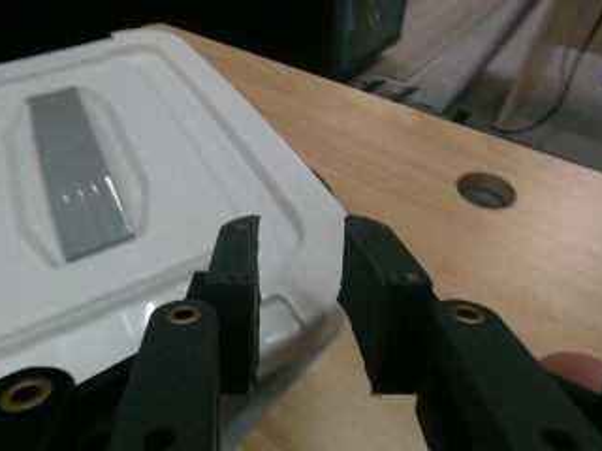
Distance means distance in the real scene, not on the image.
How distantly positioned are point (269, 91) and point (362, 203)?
0.21 meters

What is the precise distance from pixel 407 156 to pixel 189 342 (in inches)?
14.66

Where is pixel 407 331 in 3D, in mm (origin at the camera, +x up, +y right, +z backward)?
(-19, 19, -77)

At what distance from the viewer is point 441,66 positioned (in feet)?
6.24

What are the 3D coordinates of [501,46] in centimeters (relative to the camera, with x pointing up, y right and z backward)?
(64.4, 71.3, -151.6)

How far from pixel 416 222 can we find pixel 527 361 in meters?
0.29

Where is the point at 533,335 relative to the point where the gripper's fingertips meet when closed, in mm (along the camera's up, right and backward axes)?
(-65, 151, -164)

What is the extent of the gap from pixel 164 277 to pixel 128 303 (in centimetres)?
1.3

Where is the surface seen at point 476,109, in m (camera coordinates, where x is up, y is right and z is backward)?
(0.452, 0.681, -1.648)

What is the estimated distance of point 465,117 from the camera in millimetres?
1608

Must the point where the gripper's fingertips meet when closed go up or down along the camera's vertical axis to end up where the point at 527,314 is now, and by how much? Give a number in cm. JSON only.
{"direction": "down", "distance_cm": 5.4}

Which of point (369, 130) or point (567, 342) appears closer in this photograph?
point (567, 342)

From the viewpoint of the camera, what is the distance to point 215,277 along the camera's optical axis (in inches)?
2.90

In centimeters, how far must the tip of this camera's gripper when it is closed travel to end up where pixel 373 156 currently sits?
30.6

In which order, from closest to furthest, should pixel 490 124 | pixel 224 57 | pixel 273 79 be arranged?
pixel 273 79 < pixel 224 57 < pixel 490 124

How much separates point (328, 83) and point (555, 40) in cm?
119.3

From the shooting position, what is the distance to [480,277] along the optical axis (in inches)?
12.11

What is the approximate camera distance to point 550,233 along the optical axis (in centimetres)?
33.8

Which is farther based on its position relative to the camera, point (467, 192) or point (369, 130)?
point (369, 130)

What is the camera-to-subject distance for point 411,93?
1737 millimetres

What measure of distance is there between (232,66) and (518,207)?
1.234 ft

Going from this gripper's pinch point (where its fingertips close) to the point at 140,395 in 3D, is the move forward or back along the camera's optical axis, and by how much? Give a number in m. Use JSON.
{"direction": "back", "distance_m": 0.063}

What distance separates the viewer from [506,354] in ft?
0.20

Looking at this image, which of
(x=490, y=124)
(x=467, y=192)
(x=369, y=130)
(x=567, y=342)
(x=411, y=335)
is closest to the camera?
(x=411, y=335)

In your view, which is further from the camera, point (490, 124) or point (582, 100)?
point (582, 100)

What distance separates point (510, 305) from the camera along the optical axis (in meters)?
0.29

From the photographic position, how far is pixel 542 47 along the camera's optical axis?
1.41 meters
